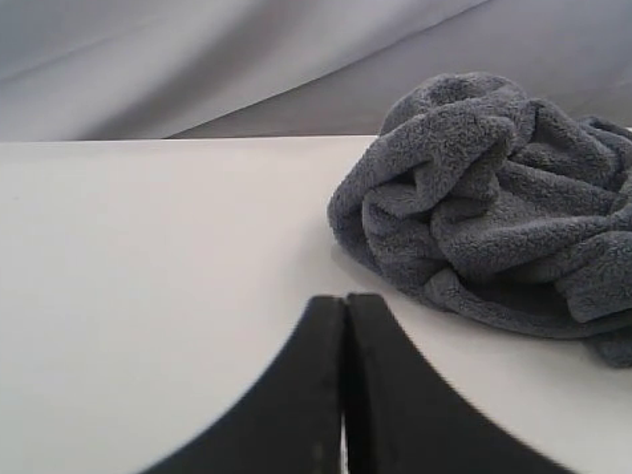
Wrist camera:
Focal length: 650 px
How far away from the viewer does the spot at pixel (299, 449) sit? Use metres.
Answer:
0.068 m
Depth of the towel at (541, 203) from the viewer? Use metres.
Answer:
0.431 m
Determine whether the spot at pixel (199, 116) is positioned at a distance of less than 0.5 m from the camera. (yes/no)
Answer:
No
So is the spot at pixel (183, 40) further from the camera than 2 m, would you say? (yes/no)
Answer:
No
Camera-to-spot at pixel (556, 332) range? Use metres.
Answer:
0.401 m
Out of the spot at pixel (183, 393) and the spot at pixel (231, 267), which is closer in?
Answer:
The spot at pixel (183, 393)
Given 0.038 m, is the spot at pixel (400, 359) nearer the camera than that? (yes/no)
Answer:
No
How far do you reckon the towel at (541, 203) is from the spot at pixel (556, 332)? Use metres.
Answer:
0.086 m
